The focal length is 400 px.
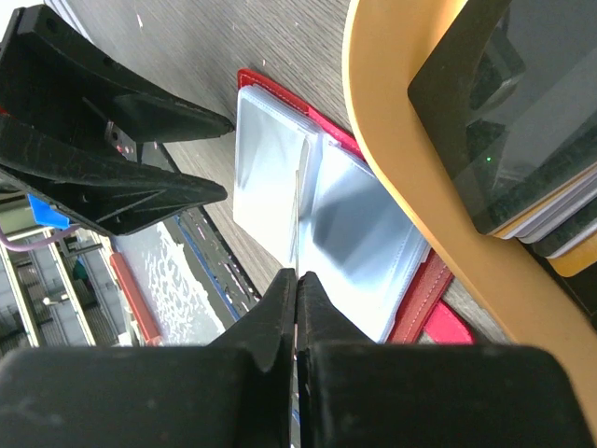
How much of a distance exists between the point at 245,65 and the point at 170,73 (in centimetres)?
12.7

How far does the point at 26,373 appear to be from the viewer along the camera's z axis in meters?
0.033

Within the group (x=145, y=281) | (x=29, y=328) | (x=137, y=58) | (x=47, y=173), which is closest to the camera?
(x=47, y=173)

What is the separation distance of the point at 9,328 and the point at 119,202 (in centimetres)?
433.4

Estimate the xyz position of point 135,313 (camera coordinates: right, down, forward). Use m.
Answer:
(-0.314, 0.172, 0.780)

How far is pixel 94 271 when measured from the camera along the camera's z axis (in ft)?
13.812

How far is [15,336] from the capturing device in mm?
3617

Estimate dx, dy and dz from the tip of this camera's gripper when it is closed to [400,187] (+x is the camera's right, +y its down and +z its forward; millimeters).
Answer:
(30, -30, -36)

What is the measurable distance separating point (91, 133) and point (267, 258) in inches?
5.53

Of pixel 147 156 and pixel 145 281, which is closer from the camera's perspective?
pixel 147 156

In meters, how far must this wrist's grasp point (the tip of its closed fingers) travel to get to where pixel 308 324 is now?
0.058

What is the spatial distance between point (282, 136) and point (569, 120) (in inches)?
5.52

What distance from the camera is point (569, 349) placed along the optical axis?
0.099m

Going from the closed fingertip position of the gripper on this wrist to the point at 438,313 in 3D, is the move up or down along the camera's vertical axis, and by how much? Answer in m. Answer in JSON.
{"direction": "down", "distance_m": 0.019}

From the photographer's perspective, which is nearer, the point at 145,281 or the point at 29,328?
the point at 145,281

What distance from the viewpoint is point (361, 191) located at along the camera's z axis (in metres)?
0.179

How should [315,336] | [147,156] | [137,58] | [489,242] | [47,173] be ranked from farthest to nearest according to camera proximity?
[147,156], [137,58], [47,173], [489,242], [315,336]

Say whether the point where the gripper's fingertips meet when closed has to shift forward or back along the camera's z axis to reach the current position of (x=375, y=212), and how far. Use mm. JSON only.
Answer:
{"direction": "forward", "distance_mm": 27}

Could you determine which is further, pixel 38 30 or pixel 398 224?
pixel 38 30

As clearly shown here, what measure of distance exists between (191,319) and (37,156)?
0.367m

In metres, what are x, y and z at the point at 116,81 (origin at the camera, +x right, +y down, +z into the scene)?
(-0.105, -0.082, 0.234)

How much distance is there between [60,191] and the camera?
0.719 ft

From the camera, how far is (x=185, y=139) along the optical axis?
0.278 meters

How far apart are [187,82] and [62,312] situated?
4.280 m

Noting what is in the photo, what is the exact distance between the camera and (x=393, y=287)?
0.179 meters

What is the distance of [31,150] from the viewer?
0.191 meters

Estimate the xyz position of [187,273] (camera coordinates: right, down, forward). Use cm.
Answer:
(-12.8, 5.8, 47.0)
